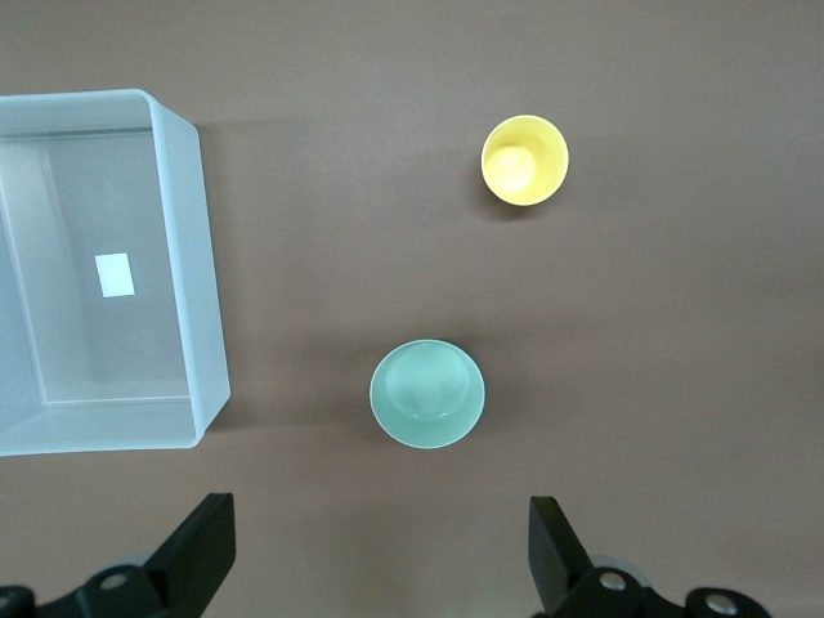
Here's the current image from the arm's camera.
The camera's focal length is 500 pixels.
To drag the smooth bright yellow plastic cup at pixel (524, 157) across to the mint-green bowl at pixel (428, 395), does it go up or down in the image? -> Down
in the photo, which way should the gripper shift sideways to get in line with the mint-green bowl at pixel (428, 395)? -> Right
To avoid a collision with the smooth bright yellow plastic cup at pixel (524, 157), should the gripper sidestep left or right? -> Left
